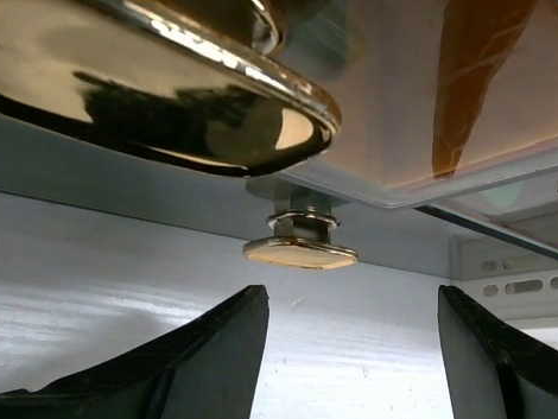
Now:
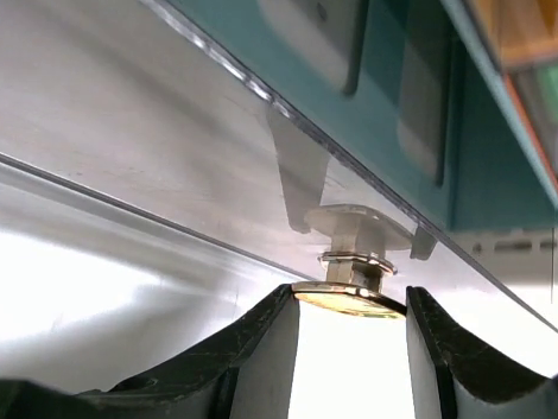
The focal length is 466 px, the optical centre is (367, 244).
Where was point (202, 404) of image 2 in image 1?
on the gripper
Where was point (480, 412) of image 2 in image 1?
on the gripper
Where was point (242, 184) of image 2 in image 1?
hidden
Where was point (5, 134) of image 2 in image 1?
out of view
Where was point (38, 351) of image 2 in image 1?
out of view
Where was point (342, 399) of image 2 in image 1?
out of view
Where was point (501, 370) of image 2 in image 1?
on the gripper
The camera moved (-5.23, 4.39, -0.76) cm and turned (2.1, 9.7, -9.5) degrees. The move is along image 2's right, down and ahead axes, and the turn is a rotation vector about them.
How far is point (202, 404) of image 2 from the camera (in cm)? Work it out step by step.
In image 1: it moves with the camera, so can't triangulate
Depth ≈ 6.3 cm
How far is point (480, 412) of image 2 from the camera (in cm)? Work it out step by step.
In image 1: it moves with the camera, so can't triangulate
Depth ≈ 4.4 cm
